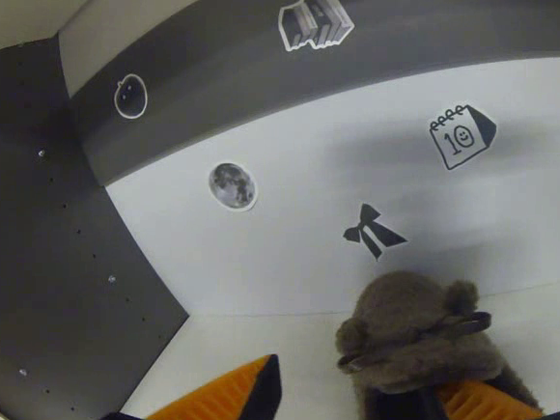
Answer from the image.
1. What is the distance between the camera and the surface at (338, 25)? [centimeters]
15.4 centimeters
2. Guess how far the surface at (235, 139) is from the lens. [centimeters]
21.5 centimeters
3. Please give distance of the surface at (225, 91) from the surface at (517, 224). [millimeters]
232 millimeters
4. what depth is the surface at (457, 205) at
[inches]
7.0 inches
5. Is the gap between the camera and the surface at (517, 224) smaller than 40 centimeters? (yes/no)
yes
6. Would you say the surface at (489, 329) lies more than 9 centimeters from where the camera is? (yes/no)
yes
